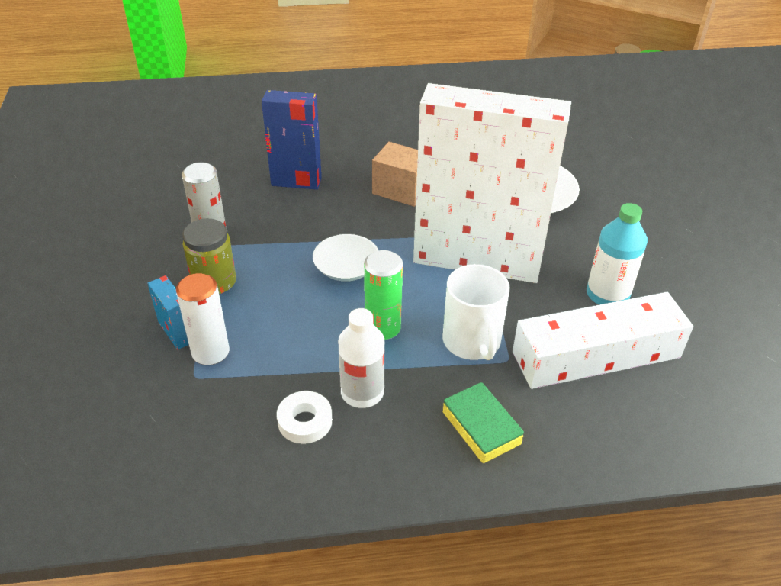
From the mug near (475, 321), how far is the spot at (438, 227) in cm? Approx. 20.1 cm
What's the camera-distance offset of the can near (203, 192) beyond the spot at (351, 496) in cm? Approx. 25.4 cm
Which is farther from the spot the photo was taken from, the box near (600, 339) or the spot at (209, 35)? The spot at (209, 35)
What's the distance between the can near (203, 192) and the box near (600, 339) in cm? Approx. 63.3 cm
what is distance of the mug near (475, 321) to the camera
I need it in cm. Approx. 107.3 cm
